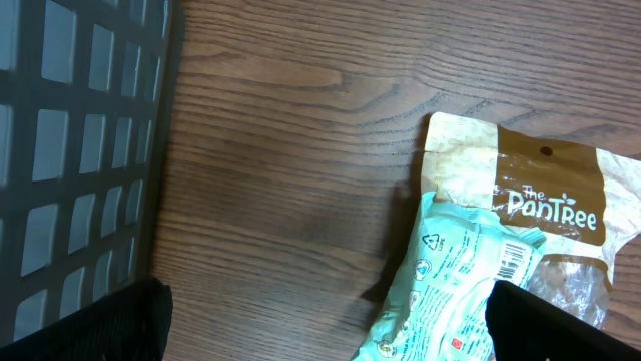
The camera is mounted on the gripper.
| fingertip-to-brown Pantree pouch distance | 178 mm. |
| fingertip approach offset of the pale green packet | 74 mm. |
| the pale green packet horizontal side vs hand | Right. |
